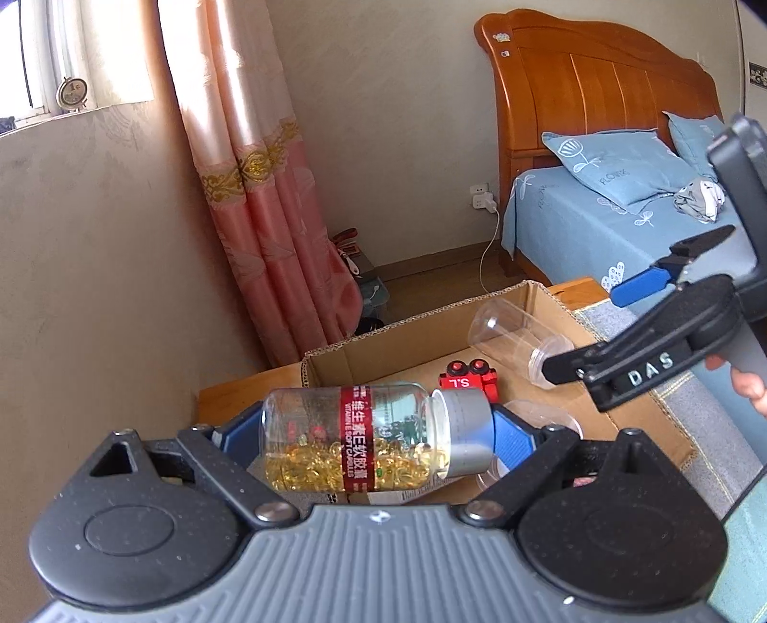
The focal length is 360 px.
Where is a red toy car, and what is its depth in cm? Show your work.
Position in the image: (478, 375)
Opposite edges: (446, 369), (497, 383)
Span in pixels = √((497 - 446)² + (383 - 369)²) = 53 px
Actual span ≈ 4.9 cm
Depth = focal length · actual span / span in pixels = 360 · 4.9 / 53 = 33.3 cm
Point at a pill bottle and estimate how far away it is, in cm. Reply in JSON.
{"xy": [363, 438], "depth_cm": 12.1}
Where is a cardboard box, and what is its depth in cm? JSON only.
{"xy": [413, 349], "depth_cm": 35.2}
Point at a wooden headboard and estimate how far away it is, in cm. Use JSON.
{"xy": [565, 76], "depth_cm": 97.0}
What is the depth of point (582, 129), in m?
1.07
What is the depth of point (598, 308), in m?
0.41
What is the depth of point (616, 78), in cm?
98.9
